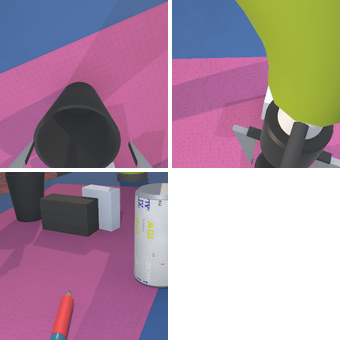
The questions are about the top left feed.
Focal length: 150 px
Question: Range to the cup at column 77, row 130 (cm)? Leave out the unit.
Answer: 20.1

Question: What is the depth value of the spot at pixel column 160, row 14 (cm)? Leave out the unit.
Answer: 19.0

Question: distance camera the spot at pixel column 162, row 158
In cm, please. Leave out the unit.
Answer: 26.7

